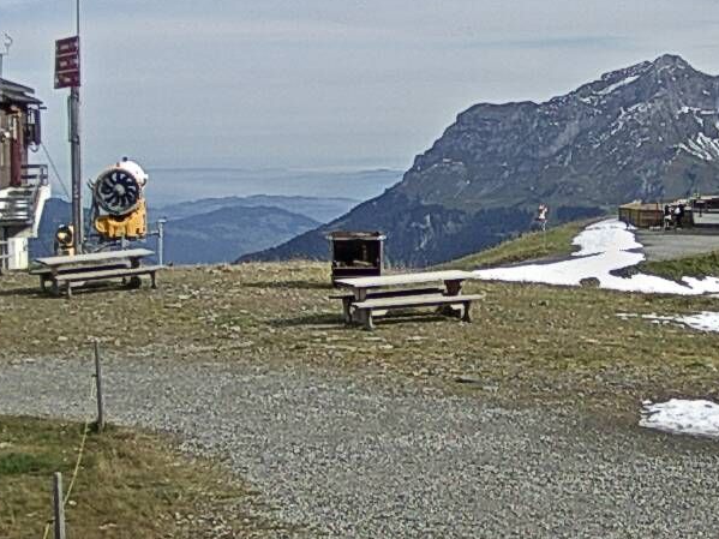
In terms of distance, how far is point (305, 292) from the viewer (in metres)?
32.2

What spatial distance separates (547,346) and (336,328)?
4094 millimetres

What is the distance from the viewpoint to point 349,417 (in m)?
18.0

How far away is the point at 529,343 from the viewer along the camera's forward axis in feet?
79.7

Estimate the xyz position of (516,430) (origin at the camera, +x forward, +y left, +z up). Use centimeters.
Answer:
(1699, -182, -186)

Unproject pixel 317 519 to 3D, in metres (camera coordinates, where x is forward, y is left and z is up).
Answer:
(12.99, 0.35, -2.17)

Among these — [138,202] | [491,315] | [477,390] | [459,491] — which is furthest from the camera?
[138,202]

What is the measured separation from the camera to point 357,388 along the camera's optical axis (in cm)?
2011

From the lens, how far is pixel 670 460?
601 inches

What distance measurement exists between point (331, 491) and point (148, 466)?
2098 mm

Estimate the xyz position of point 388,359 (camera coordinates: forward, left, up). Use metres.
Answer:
(22.65, -0.46, -1.37)

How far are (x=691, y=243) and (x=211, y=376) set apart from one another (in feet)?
103

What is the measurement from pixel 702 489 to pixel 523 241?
42.2 metres

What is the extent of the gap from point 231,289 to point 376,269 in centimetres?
316

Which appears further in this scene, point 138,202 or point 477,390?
point 138,202

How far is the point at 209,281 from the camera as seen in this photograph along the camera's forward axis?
3473 centimetres

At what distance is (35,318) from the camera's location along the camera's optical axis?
2826cm

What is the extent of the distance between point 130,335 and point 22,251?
2221 centimetres

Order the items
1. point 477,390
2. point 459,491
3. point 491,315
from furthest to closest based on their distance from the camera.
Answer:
point 491,315 → point 477,390 → point 459,491

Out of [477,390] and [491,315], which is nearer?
[477,390]

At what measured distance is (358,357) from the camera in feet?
75.2

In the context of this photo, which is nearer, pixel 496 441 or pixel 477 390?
pixel 496 441

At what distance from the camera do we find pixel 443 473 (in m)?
14.7
